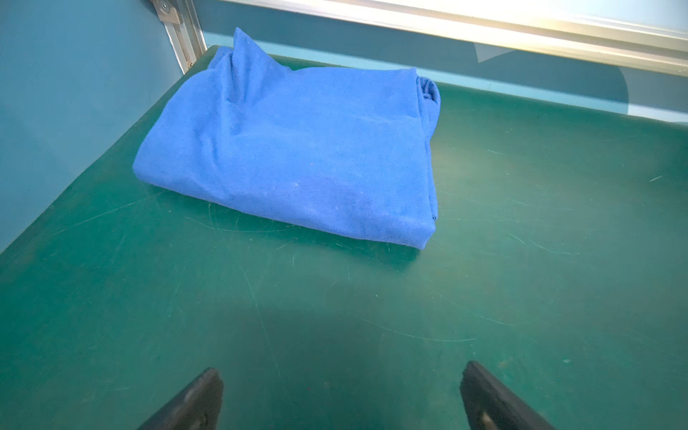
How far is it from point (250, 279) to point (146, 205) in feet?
0.348

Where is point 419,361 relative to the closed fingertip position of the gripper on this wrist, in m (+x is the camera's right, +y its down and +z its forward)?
(0.047, 0.030, 0.051)

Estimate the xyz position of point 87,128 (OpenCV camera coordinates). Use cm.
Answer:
(-25.6, -8.5, 24.2)

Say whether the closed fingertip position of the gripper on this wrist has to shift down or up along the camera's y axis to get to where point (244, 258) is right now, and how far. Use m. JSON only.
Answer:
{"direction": "up", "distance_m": 0.025}

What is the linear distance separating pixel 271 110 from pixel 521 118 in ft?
0.992

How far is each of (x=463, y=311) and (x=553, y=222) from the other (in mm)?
129

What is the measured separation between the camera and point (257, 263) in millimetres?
171

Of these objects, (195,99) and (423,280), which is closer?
(423,280)

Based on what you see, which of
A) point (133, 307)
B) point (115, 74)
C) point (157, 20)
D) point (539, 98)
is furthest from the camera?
point (539, 98)

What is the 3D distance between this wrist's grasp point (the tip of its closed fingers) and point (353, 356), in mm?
57

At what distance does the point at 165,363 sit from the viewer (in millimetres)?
134

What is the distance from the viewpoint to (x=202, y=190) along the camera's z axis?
0.174 metres

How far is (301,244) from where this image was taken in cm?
18.3

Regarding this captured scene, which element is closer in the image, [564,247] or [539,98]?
[564,247]

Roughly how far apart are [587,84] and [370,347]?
0.441m

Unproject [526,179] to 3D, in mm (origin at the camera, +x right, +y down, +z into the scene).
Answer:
(187, -37, 242)

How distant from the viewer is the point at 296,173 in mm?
175

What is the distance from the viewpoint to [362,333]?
0.152m

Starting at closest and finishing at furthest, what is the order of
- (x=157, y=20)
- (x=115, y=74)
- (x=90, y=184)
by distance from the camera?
(x=90, y=184) < (x=115, y=74) < (x=157, y=20)

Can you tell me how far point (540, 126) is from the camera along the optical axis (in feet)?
0.972

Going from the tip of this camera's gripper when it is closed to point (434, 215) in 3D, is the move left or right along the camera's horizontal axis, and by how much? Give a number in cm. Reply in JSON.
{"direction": "right", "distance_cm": 6.6}

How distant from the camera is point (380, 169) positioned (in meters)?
0.186

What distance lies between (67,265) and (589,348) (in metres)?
0.350

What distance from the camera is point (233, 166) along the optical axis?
0.176 m

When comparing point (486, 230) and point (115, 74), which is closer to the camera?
point (486, 230)

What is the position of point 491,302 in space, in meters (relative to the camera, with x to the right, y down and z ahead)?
(0.106, 0.055, 0.170)

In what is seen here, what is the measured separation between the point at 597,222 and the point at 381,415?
0.819 ft
